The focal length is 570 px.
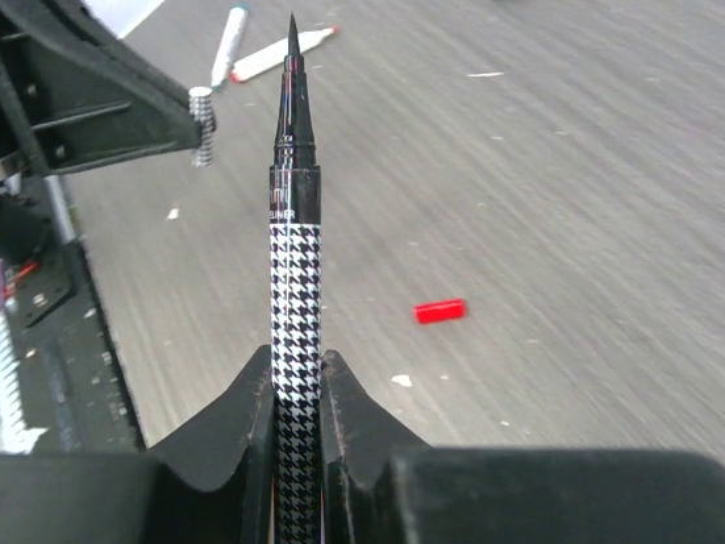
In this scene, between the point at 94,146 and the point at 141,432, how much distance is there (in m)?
0.254

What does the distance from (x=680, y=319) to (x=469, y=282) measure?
118 mm

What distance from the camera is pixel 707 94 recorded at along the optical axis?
371mm

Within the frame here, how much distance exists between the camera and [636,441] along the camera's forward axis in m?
0.303

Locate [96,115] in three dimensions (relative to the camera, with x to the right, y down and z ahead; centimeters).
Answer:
(-12.3, -7.2, 25.4)

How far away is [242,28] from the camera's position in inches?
23.40

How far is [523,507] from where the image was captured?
3.2 centimetres

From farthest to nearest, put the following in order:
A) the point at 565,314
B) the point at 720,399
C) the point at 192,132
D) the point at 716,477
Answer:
the point at 565,314
the point at 720,399
the point at 192,132
the point at 716,477

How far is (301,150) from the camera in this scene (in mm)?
101

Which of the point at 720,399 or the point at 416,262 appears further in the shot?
the point at 416,262

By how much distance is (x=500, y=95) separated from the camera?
429 millimetres

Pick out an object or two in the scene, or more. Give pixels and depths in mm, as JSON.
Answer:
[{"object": "slim houndstooth pen", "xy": [295, 265], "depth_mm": 102}]

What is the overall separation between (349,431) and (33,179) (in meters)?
0.669

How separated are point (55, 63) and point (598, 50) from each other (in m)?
0.349

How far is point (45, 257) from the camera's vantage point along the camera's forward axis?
0.551m

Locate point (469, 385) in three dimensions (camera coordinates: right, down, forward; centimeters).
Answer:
(6.3, 6.8, 34.7)

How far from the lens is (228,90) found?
1.845 ft

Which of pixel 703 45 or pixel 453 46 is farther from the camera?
pixel 453 46
